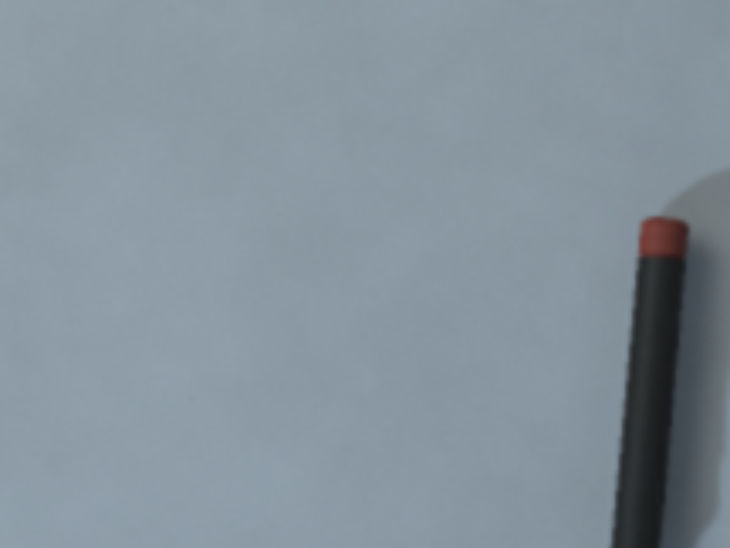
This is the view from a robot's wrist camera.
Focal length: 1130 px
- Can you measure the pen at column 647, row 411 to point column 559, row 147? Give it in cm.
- I'd say 6.2 cm.
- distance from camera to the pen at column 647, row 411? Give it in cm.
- 23.2 cm.
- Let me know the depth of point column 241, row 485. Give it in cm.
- 25.8 cm.
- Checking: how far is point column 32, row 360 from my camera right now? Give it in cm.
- The camera is 27.1 cm from point column 32, row 360.
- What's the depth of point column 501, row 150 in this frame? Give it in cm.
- I'd estimate 25.4 cm.
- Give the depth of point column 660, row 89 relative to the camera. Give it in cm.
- Roughly 24.8 cm.
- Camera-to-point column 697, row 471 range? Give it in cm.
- Approximately 23.8 cm.
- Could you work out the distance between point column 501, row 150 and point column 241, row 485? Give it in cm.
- My estimate is 9.6 cm.
